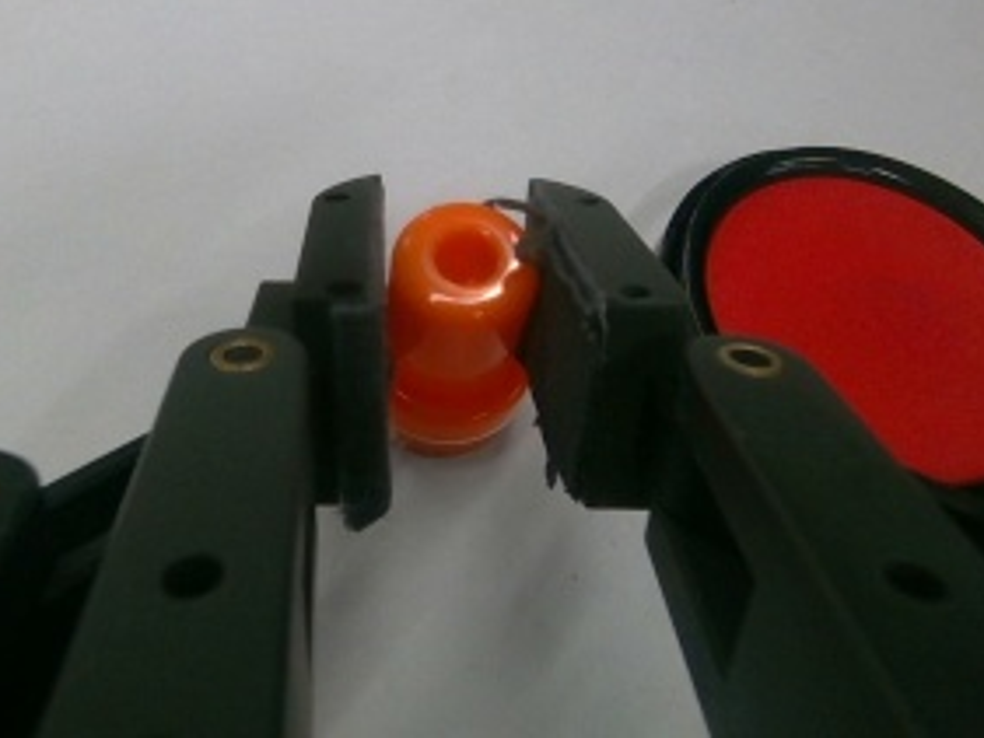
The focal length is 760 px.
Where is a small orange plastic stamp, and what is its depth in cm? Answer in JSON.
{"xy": [460, 285], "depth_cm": 10.1}
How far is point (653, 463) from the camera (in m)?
0.086
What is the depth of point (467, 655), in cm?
10.1
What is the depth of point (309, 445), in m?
0.071
